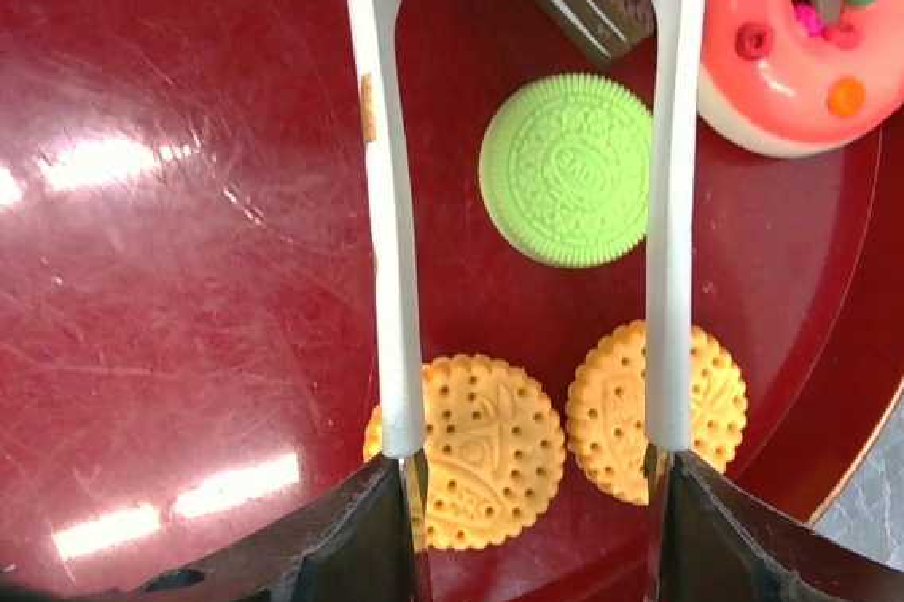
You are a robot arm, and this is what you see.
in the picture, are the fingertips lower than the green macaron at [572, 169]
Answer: yes
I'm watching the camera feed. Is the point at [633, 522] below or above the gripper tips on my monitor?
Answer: below
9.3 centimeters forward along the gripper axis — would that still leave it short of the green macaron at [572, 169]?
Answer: no
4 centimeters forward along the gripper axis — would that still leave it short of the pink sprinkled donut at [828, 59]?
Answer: yes
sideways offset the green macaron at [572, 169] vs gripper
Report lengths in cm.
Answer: right: 0.8
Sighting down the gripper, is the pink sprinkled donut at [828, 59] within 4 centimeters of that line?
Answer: no
